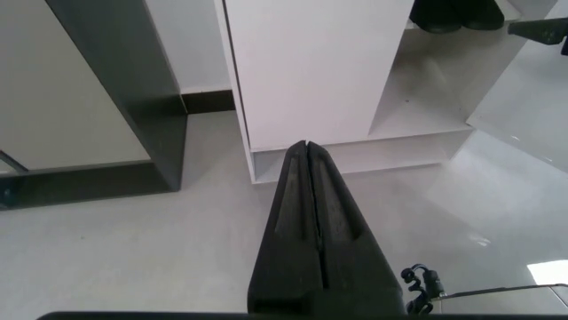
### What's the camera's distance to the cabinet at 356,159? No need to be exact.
roughly 598 mm

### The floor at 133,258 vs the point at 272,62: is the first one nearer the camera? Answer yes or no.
no

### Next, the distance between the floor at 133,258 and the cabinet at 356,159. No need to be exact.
roughly 459 mm

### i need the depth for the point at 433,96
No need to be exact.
roughly 553 mm

